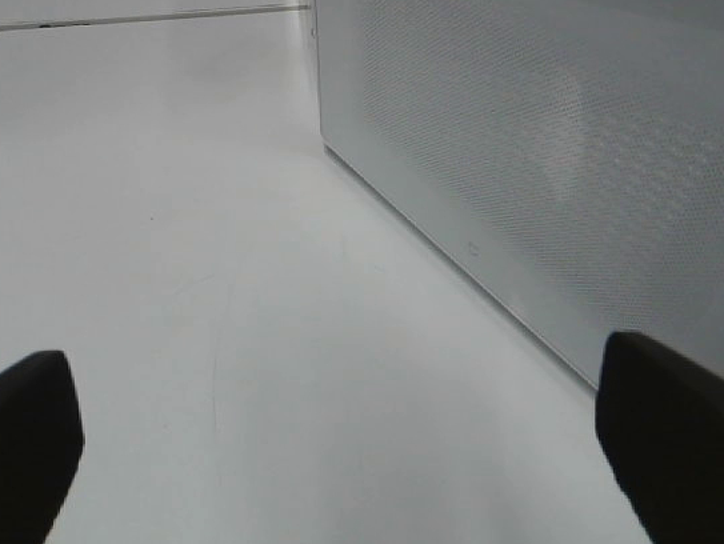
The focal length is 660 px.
Could you estimate how far the spot at pixel x=12, y=84 is from the camera? Give it in mm. Roughly is fine.
=> 629 millimeters
Estimate the distance from the camera to the spot at pixel x=443, y=103. Give it in mm. Roughly is fine.
=> 390 millimeters
Please tell me the depth of the door @ x=556, y=166 as seen from the camera. Give it in mm. Roughly is fine.
=> 337 millimeters
What's the as-the-crow-flies distance from the spot at pixel x=443, y=103 to the spot at pixel x=608, y=430? Give it in mm. Roughly is fine.
=> 298 millimeters
quick q: the spot at pixel x=471, y=447 under 900 millimeters from the cam? (Y/N)
=> Y
